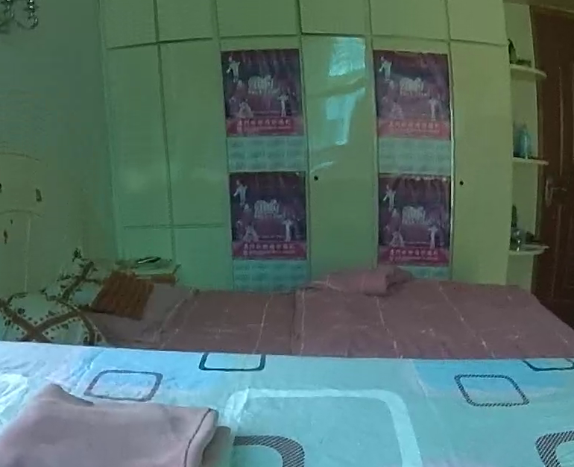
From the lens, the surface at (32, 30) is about 2.00 meters away.
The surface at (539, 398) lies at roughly 0.78 meters from the camera.
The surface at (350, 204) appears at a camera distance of 2.90 meters.
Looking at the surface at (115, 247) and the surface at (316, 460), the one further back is the surface at (115, 247).
